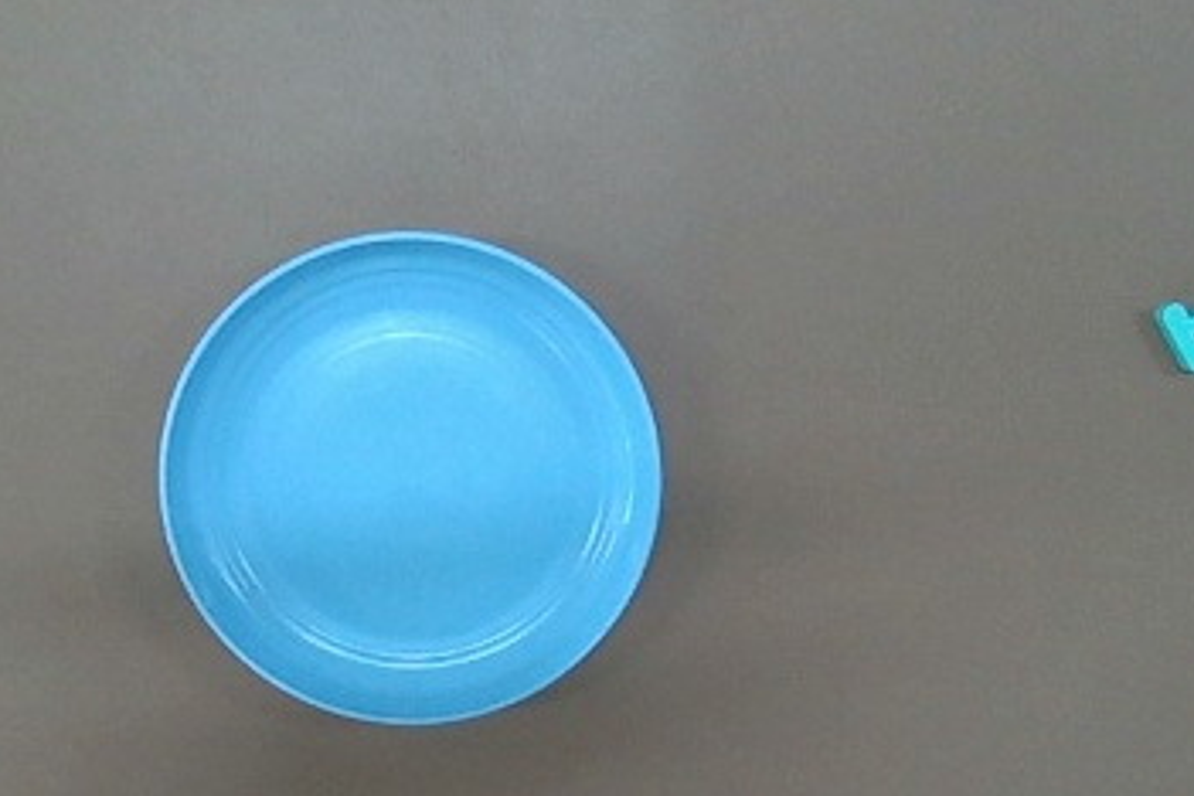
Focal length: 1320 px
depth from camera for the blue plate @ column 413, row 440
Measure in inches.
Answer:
21.1 inches
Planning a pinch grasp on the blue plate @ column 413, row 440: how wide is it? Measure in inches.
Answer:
7.7 inches
